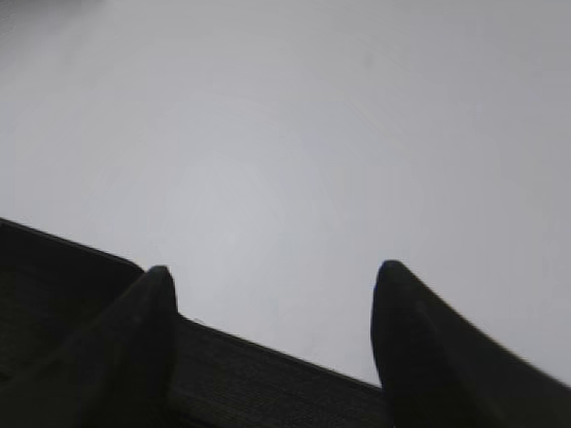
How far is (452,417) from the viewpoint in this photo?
0.250 feet

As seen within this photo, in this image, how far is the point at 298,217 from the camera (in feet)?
1.130

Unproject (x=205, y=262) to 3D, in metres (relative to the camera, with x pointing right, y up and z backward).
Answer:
(-0.053, -0.032, -0.335)

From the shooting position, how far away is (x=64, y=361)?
0.262 ft

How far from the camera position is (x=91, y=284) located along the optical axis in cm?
105.4

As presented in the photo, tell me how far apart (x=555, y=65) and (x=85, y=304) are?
3.095ft

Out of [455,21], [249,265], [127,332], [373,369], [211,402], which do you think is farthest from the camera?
[211,402]

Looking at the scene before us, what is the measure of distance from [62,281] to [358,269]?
35.44 inches

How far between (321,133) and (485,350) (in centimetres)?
29.9

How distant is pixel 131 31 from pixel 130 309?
0.377 m

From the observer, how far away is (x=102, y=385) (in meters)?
0.075

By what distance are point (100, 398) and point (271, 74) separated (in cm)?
34.8

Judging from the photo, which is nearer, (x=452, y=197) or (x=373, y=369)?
(x=373, y=369)

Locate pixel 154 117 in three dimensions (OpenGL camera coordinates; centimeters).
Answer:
(-9.9, 7.3, -38.2)

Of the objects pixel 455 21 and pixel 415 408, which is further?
pixel 455 21

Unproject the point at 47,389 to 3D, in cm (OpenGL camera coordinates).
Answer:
(-3.4, -2.5, -7.2)

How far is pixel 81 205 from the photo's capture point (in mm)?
355

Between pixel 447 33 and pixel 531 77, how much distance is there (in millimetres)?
73

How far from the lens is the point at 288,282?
0.327 m

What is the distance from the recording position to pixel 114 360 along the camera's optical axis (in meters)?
0.081

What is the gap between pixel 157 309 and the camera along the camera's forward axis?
10.4 cm

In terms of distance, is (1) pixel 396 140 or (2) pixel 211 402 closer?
(1) pixel 396 140

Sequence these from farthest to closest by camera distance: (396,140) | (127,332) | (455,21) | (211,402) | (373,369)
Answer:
(211,402) > (455,21) > (396,140) > (373,369) > (127,332)
